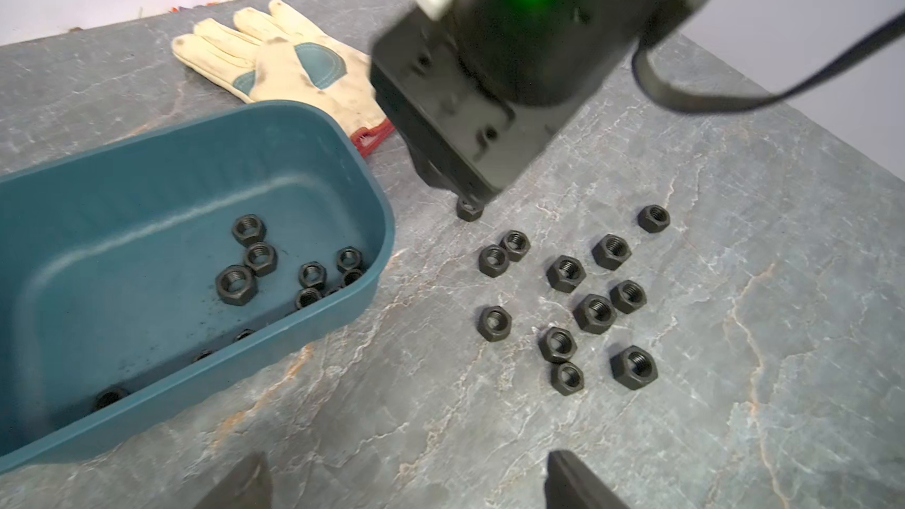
If the glove were pushed a little toward the right edge of the frame, would it get farther from the centre? No
Splitting the image down the middle and listing items per half, on which half's list, right or left, does the glove not appear? Right
If this photo were printed mirror-reversed across a two-page spread, which page would the teal storage box at <58, 300> be on, left or right? Right
Assuming x increases rightward, does the teal storage box at <58, 300> have a smaller x-coordinate than the image's centre pixel? Yes
